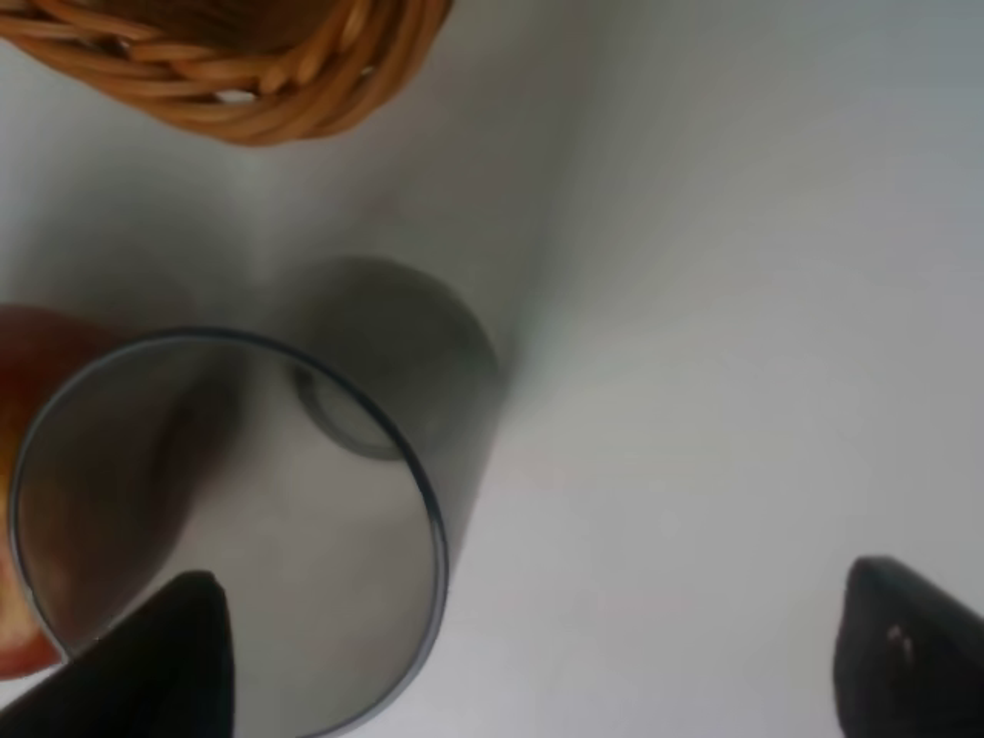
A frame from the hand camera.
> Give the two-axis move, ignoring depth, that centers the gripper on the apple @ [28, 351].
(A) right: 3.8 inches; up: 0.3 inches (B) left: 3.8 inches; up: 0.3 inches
B
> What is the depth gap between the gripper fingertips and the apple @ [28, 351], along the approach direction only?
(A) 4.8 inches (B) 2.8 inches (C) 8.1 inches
B
